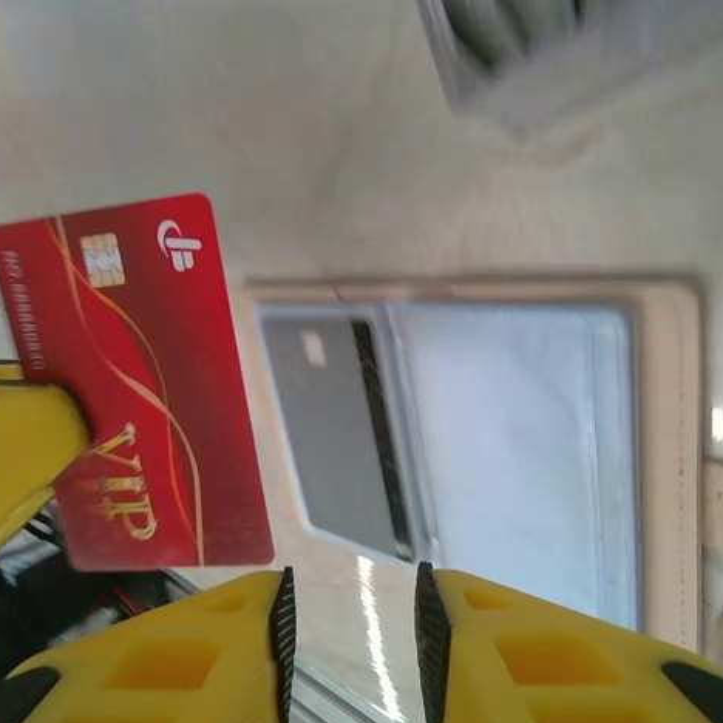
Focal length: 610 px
[request] To withdraw sideways from the red card at pixel <136, 386>, should the gripper move to the left or to the right? Return JSON.
[reply] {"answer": "right"}
[request] Of the grey card at pixel <322, 431> and the tan card holder at pixel <669, 448>, which is closer to the fingertips on the gripper? Return JSON.
[reply] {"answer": "tan card holder"}
[request] If the robot picked up the red card at pixel <136, 386> and set it down at the grey card at pixel <322, 431>, would the object move farther from the camera or closer to the camera? Return JSON.
[reply] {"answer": "farther"}
